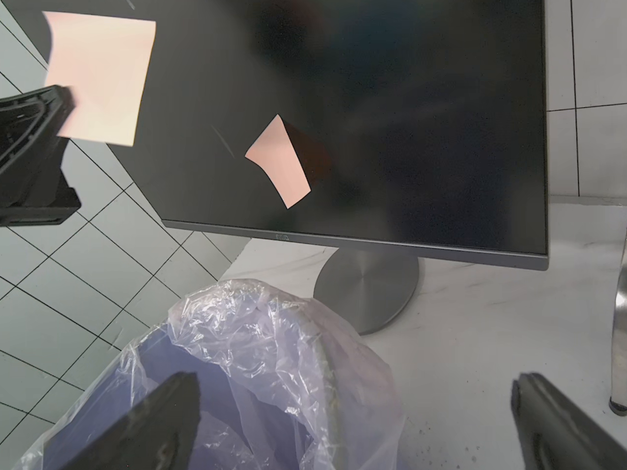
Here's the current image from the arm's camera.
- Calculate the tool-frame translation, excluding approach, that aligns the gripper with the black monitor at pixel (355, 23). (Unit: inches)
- Go 0.1 inches left and 3.5 inches up.
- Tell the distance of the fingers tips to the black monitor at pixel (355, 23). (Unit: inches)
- It measures 8.7 inches.
